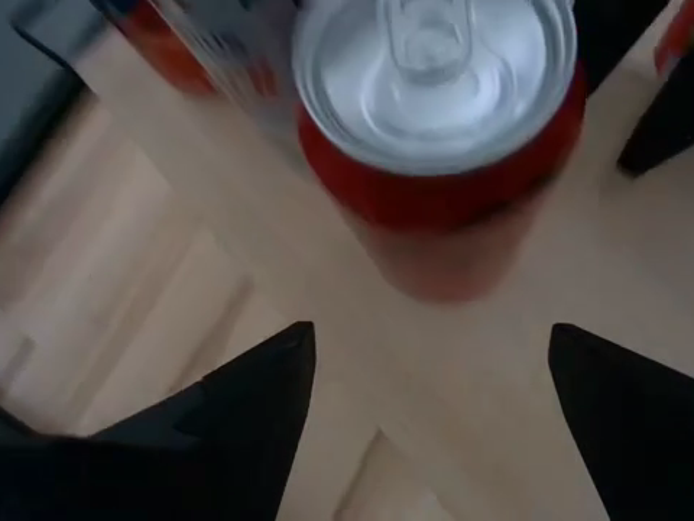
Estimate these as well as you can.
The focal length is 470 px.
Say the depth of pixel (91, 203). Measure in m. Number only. 0.429
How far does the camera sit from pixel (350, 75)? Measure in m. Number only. 0.089
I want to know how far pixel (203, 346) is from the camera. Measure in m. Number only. 0.374
